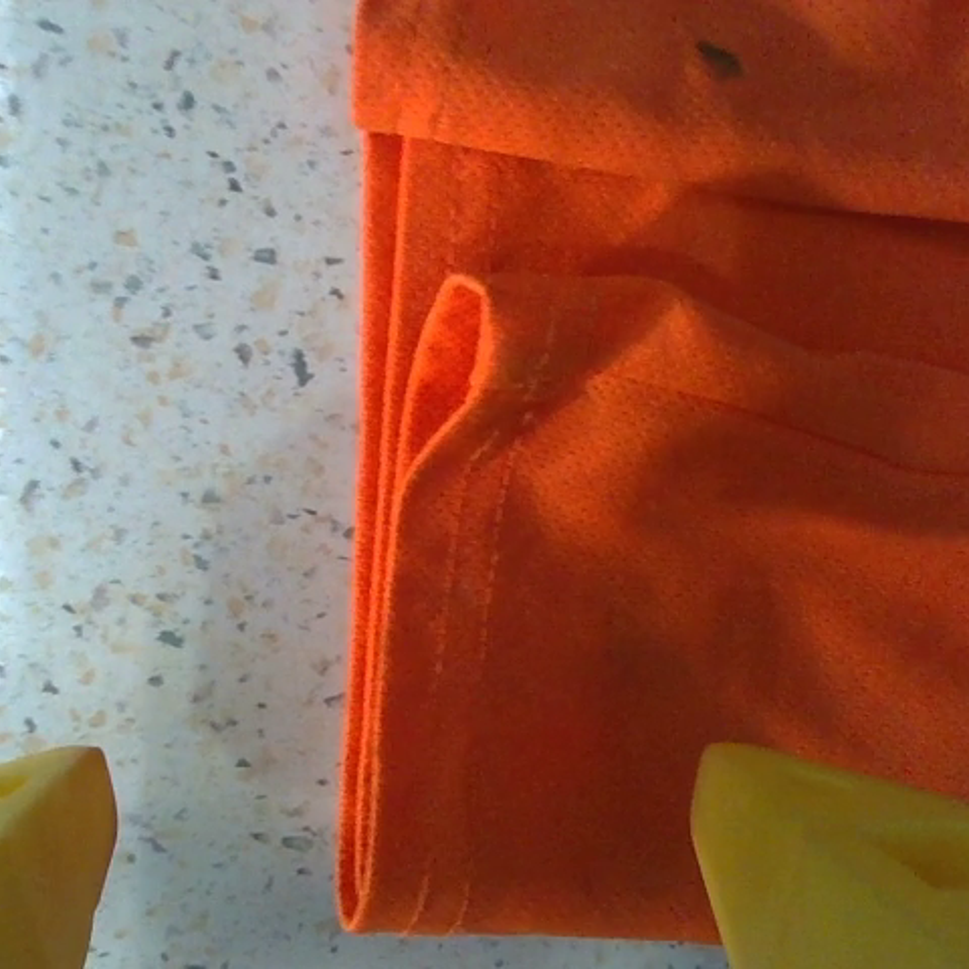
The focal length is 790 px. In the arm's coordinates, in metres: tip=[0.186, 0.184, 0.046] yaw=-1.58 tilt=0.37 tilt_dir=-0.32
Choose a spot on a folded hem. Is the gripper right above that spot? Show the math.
Folded hem: at (653, 505)
Where the gripper would land: (383, 712)
Offset right in the image: about 0.043 m
Offset up in the image: about 0.029 m
Image right, in the arm's axes = (cos(yaw), sin(yaw)) = (cos(-1.58), sin(-1.58)) = (-0.009, -1.000)
Image up, in the arm's axes = (-sin(yaw), cos(yaw)) = (1.000, -0.009)
Move = offset right * image right + offset up * image up = 0.043 * (-0.009, -1.000) + 0.029 * (1.000, -0.009) = (0.029, -0.043) m
New position = tip + move = (0.186, 0.184) + (0.029, -0.043) = (0.215, 0.141) m
Distance to move = sqrt(0.029^2 + (-0.043)^2) = 0.052 m
Lined up (within 0.02 m)? 0.052 >= 0.02, so no
